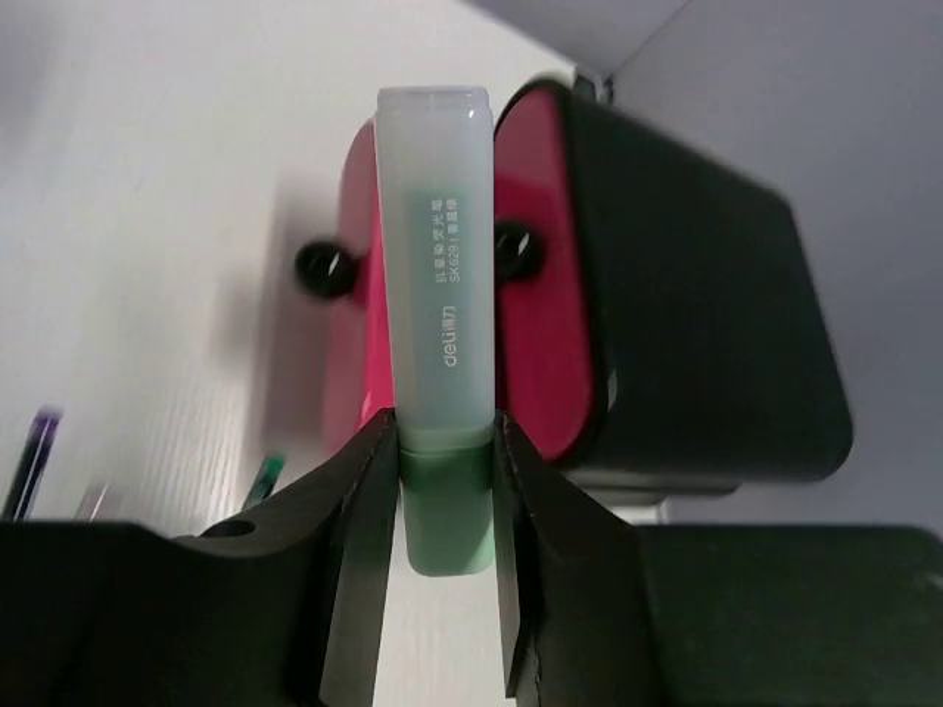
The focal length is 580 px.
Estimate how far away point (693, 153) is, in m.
0.312
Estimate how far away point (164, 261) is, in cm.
31.9
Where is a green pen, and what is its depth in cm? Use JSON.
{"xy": [433, 131], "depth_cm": 10.7}
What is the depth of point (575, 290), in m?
0.232
